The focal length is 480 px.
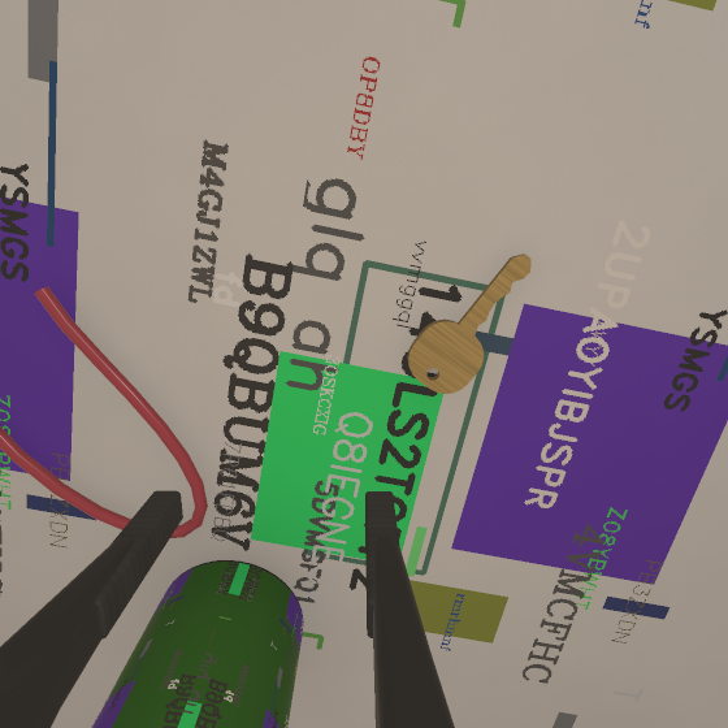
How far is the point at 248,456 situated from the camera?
0.164 metres

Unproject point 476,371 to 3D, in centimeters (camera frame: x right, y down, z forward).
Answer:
(3.5, 0.2, 15.1)

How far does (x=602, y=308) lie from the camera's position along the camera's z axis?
0.149 m

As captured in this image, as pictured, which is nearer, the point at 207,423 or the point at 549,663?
the point at 207,423

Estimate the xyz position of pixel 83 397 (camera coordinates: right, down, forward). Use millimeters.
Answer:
(-93, 11, 158)

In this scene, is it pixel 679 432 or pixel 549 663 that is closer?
pixel 679 432

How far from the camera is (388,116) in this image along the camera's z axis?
13.4 cm

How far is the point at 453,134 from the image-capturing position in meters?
0.135

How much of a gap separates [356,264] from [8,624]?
19.2cm

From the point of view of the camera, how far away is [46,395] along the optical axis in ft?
0.519

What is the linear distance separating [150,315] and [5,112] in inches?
2.62

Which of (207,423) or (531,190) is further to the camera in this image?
(207,423)

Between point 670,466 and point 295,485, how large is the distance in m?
0.129

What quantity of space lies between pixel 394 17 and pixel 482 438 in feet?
0.414

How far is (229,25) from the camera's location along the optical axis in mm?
128

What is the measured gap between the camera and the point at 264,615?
0.155 metres

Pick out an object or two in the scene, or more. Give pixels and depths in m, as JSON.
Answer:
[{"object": "key", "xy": [458, 338], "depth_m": 0.148}]

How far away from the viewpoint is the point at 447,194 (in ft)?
0.459
